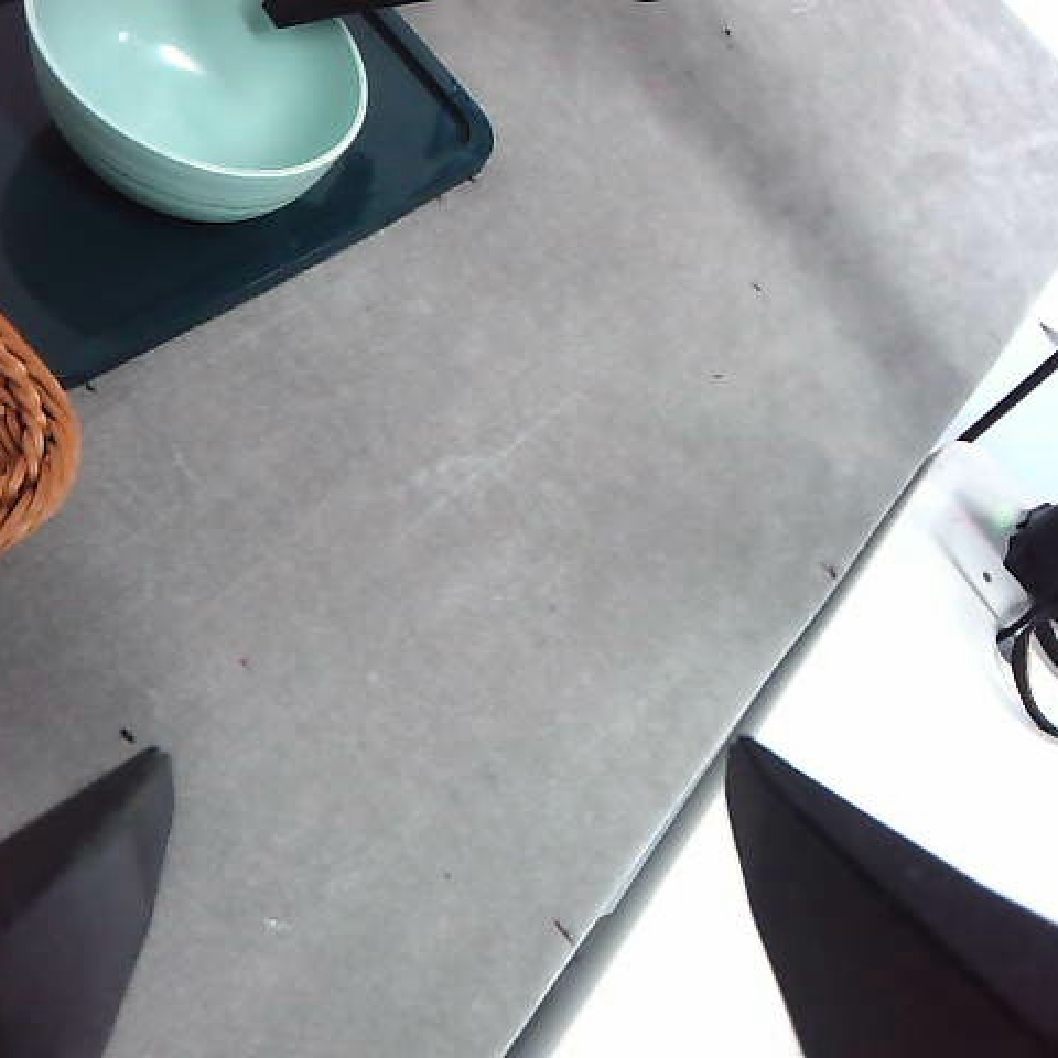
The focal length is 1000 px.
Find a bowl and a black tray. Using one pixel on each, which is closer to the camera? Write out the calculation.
Bowl: pixel (208, 111), depth: about 41.3 cm
Black tray: pixel (100, 276), depth: about 36.4 cm
Compare the depths: 36.4 < 41.3
Answer: black tray
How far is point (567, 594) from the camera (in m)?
0.40
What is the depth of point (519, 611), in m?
0.39
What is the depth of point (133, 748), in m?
0.31
